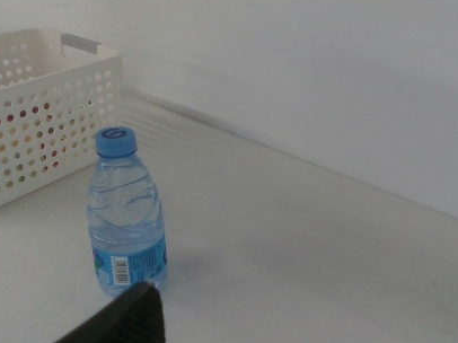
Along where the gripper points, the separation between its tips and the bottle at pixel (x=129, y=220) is 30.0 cm.
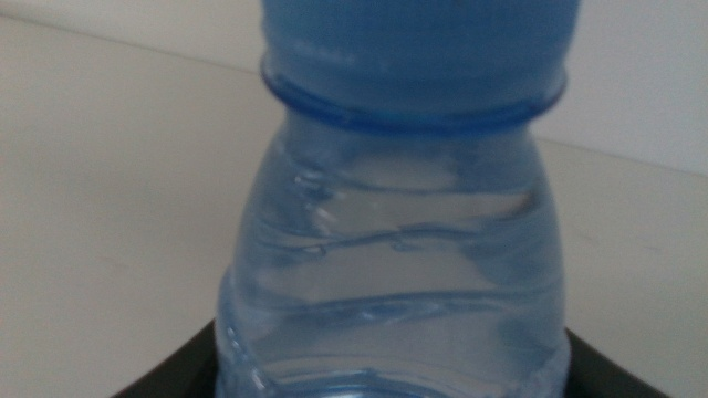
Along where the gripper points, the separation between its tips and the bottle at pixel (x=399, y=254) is 13.0 cm.
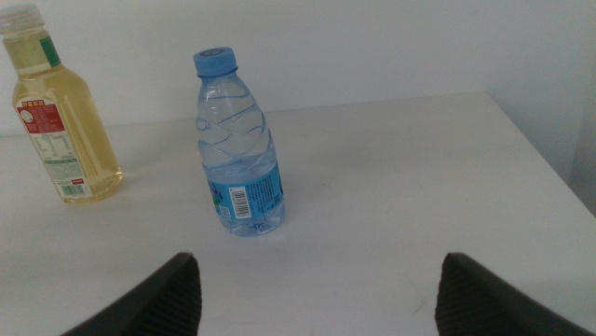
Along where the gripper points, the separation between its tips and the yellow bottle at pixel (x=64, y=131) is 31.7 cm.
